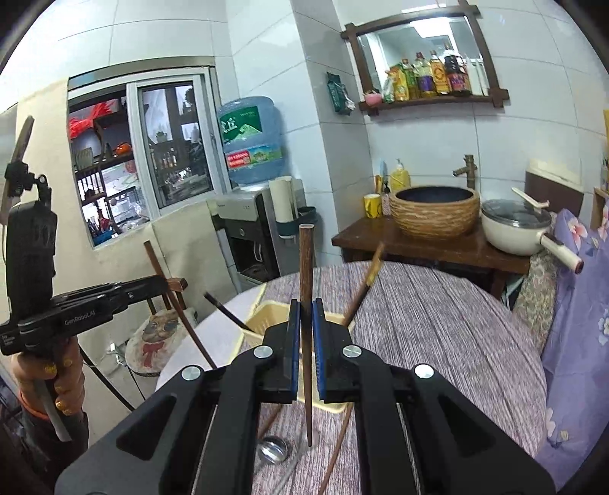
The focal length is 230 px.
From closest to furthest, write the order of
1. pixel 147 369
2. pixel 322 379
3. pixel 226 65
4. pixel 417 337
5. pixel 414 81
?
pixel 322 379 → pixel 417 337 → pixel 147 369 → pixel 414 81 → pixel 226 65

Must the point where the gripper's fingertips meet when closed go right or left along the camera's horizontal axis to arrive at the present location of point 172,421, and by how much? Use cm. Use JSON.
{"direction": "left", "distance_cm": 3.4}

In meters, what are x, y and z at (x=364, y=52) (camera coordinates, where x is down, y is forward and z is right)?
(-1.032, 0.899, 0.319)

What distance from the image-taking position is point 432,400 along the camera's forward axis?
0.153ft

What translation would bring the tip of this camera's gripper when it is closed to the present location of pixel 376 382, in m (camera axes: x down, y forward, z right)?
(0.003, -0.072, 0.020)

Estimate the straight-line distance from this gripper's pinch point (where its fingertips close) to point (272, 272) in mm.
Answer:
896

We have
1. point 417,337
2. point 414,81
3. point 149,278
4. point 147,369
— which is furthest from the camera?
point 414,81

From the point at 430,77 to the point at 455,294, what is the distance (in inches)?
35.88

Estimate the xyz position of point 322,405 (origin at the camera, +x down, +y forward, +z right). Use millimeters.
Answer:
(244, 299, 27)

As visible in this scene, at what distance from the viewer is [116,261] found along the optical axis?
0.750 m

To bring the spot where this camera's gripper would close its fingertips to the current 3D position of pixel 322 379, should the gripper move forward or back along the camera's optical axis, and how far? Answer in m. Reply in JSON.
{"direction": "back", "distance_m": 0.065}

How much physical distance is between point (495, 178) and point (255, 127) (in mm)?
1091

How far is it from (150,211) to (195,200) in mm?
250

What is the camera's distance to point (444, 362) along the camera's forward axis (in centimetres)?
31.9

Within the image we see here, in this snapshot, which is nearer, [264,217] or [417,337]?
[417,337]

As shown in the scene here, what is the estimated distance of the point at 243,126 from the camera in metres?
0.835

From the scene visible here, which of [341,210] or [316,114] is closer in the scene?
[316,114]

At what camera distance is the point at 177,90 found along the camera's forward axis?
88.2 centimetres

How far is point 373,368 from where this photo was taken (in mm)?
63

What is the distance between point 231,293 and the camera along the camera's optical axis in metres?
1.215

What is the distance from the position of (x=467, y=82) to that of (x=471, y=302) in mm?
873

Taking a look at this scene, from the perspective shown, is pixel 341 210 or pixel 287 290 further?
pixel 341 210

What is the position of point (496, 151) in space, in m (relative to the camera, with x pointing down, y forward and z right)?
(-0.425, 0.723, 0.860)

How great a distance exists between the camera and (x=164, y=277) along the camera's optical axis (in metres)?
0.183

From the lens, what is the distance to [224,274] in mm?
1170

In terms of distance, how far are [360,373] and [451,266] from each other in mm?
792

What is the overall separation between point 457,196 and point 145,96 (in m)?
1.513
